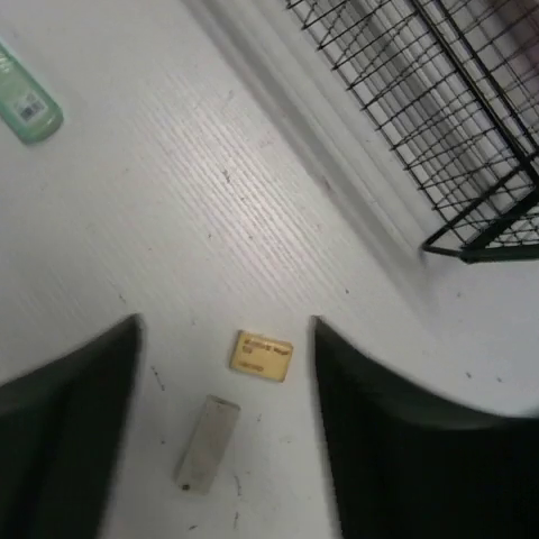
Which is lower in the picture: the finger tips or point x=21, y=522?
point x=21, y=522
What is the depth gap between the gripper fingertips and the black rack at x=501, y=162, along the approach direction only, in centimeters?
15.2
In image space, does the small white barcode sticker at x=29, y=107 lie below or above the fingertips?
above
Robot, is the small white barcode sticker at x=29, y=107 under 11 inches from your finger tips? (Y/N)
Y
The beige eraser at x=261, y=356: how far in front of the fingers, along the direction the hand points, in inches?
1.7
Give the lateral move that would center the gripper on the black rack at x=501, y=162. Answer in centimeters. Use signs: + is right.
+17.0
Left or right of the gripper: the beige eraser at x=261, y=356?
right
